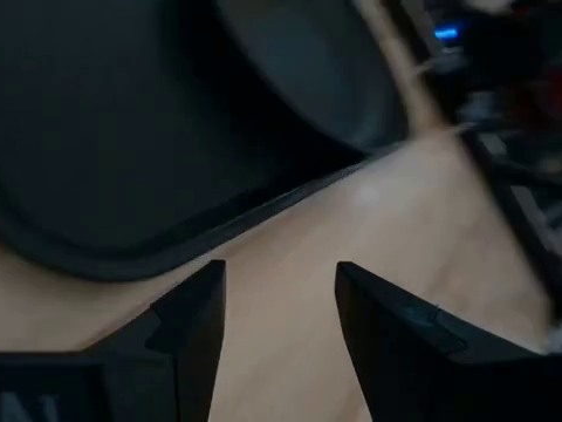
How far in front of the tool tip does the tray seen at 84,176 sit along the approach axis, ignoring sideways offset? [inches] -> 3.3
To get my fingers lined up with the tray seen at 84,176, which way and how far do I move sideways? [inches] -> left: 3.6
